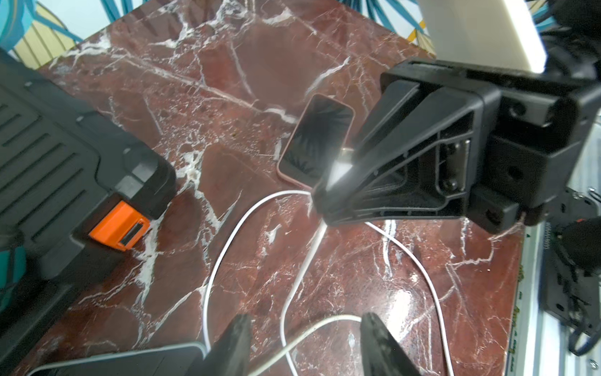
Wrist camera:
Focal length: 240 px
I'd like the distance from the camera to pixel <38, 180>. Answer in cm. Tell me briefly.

Estimated at 21.1cm.

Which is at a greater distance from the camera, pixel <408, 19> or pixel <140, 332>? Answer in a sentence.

The farther one is pixel <408, 19>.

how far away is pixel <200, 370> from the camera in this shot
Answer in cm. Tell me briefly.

Roughly 6.7cm.

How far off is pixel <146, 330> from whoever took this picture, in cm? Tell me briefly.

24.7cm, roughly.

